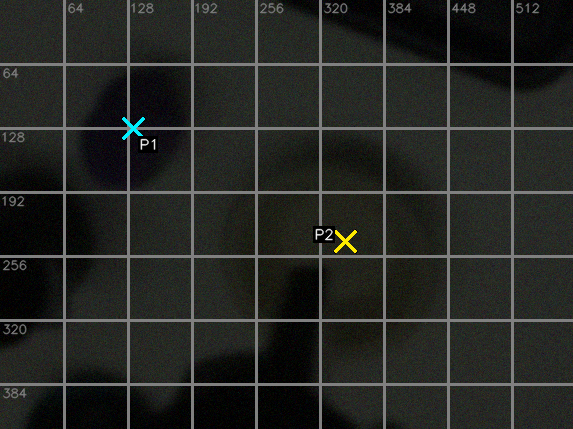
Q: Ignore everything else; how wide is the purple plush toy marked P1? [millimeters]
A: About 61 millimetres
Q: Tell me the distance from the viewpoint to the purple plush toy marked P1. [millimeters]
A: About 591 millimetres
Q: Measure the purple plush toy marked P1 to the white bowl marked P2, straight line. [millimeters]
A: About 176 millimetres
